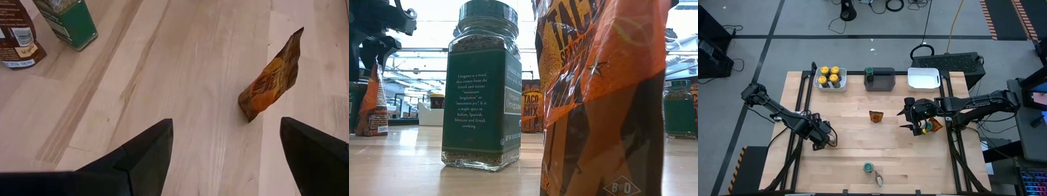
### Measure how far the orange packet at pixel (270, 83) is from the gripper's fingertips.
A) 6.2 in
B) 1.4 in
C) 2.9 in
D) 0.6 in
A)

